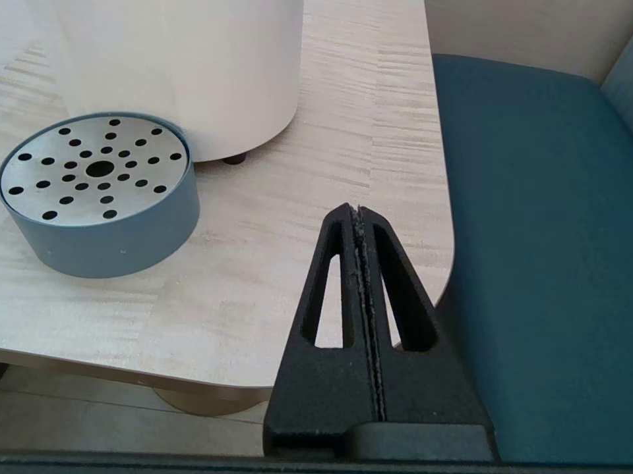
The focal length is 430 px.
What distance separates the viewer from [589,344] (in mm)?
621

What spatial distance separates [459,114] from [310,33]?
1.859 feet

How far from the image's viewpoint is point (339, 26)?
23.41 inches

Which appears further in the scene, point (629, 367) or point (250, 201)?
point (629, 367)

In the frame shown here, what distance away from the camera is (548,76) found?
1.19m

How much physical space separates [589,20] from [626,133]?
0.37 m

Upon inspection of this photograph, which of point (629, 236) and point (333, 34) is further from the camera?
point (629, 236)

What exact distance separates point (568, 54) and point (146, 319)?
4.591 ft

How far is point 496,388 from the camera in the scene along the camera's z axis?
22.53 inches

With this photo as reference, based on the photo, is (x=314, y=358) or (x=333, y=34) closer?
(x=314, y=358)

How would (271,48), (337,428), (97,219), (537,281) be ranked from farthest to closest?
(537,281) → (271,48) → (97,219) → (337,428)

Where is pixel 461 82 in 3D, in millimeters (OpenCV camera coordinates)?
(383, -410, 1128)

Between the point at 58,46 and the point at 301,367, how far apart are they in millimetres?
318

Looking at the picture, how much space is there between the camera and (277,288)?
29.2 cm

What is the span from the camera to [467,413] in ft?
0.23

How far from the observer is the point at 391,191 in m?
0.37

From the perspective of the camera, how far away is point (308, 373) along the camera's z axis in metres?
0.08

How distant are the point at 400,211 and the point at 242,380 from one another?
0.19 m

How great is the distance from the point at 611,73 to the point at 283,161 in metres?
1.20

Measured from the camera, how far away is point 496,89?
44.03 inches

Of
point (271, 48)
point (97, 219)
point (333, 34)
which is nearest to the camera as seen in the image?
point (97, 219)

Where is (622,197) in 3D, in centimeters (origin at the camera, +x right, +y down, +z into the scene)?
(61.8, -7.9, 85.4)

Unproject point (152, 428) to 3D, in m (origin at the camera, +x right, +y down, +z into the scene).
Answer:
(-0.382, 0.448, 0.981)
